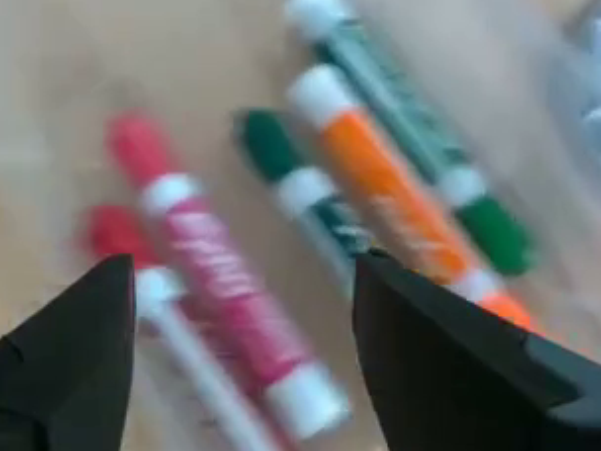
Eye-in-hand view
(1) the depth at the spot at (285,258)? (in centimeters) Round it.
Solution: 23 centimeters
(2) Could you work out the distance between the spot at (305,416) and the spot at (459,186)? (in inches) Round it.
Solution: 3 inches
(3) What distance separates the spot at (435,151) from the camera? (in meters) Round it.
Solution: 0.22 meters
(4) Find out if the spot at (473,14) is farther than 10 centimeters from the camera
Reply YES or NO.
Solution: YES
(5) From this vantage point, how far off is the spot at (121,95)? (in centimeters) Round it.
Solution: 23 centimeters
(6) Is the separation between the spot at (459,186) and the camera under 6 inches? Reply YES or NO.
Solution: NO
